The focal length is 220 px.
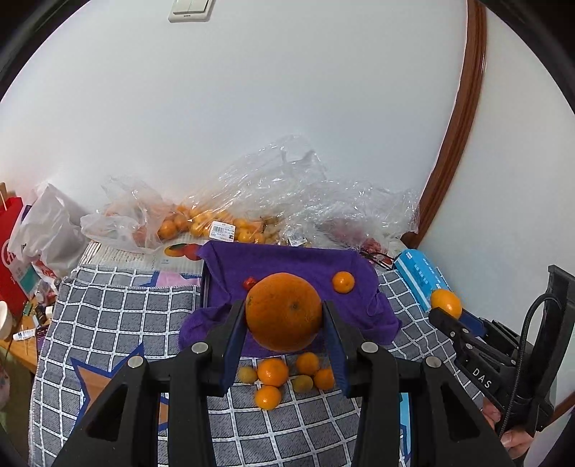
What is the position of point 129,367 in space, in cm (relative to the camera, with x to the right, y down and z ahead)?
(-5.4, 4.2, 5.6)

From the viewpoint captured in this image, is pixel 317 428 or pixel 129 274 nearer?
pixel 317 428

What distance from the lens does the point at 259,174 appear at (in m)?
0.43

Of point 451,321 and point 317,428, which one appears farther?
point 317,428

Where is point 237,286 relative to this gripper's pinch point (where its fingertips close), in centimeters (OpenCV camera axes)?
(-8.0, 2.9, 24.0)

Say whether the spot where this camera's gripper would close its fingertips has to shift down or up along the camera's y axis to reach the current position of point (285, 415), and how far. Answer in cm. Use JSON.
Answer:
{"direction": "down", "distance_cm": 17.4}

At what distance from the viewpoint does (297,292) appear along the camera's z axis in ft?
0.34

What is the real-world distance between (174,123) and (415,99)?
2.022 feet

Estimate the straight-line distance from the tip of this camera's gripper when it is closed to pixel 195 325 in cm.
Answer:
17.9

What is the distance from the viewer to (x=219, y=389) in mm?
60

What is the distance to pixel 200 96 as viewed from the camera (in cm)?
34.8

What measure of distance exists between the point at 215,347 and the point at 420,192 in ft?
2.57

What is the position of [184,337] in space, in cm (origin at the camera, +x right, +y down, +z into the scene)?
(-12.8, 11.3, 24.8)

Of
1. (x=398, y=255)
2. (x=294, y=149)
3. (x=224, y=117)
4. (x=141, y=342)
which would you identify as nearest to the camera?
(x=141, y=342)

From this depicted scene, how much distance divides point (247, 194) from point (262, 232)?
0.09 metres

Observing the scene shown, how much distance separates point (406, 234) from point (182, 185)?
29.07 inches

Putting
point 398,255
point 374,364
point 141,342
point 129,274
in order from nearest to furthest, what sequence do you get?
point 374,364 → point 141,342 → point 129,274 → point 398,255

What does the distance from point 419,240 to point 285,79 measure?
2.221 feet

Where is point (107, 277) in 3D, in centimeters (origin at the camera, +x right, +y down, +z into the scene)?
(-31.1, 4.9, 29.6)

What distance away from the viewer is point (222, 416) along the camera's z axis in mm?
202

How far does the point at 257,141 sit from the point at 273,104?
92 mm

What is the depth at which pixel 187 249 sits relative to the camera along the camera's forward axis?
0.42m

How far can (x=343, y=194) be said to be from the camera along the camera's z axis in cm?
39.9

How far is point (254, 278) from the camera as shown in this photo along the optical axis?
368mm

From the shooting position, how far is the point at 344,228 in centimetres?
46.1

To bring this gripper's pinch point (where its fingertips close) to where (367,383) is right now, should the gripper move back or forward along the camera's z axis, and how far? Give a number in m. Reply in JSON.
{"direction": "back", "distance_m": 0.071}

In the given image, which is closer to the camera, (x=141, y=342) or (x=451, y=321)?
(x=451, y=321)
